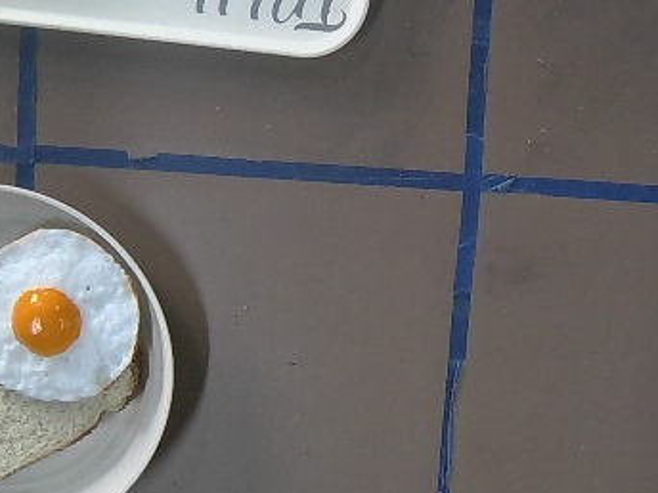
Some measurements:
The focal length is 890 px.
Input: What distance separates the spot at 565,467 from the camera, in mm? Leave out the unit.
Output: 496
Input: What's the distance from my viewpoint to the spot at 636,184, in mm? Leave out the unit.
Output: 477
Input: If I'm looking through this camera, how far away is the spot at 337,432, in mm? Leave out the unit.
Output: 502
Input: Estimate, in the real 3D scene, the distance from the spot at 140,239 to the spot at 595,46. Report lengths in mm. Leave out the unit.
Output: 269
